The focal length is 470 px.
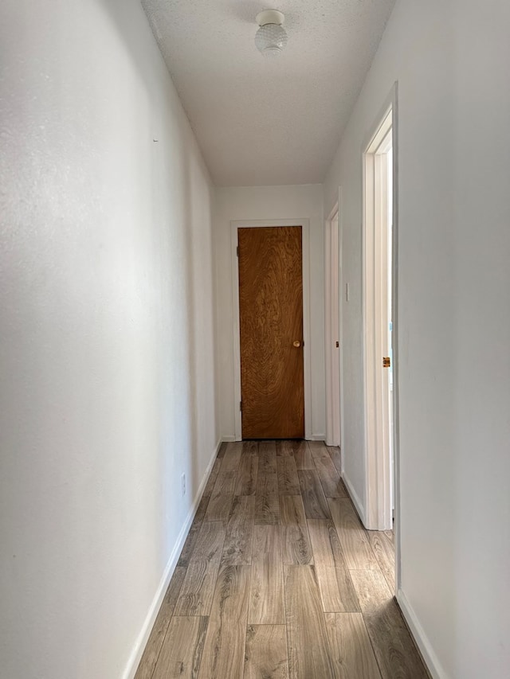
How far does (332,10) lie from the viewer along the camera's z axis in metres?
1.85

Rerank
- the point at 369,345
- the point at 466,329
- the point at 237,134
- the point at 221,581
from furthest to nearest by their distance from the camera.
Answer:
the point at 237,134, the point at 369,345, the point at 221,581, the point at 466,329

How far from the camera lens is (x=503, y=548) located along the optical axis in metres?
1.02

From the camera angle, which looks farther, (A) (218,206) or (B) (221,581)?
(A) (218,206)

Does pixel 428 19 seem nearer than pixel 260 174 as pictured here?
Yes

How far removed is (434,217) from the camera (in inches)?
55.9

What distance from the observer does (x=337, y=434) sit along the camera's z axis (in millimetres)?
4238

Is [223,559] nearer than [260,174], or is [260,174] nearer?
[223,559]

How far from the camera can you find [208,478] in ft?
11.1

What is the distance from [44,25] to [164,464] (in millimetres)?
1623

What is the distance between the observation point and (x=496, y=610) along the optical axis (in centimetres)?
106

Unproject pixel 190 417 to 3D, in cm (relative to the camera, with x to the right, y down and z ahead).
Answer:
(-38, 46, 275)

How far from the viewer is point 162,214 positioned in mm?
2127

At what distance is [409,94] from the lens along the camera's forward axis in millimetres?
1648

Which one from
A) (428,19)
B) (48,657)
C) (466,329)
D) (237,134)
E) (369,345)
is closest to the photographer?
(48,657)

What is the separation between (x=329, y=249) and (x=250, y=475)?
205cm

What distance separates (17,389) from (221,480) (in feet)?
8.77

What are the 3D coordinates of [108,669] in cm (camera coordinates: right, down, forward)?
(-41, 92, 130)

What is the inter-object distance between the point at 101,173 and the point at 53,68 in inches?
12.7

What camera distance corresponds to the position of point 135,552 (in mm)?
1590

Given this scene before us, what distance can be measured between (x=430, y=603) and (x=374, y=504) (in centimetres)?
103

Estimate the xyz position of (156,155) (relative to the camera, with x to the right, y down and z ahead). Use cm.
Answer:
(-42, -79, 201)

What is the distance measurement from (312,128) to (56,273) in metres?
2.47
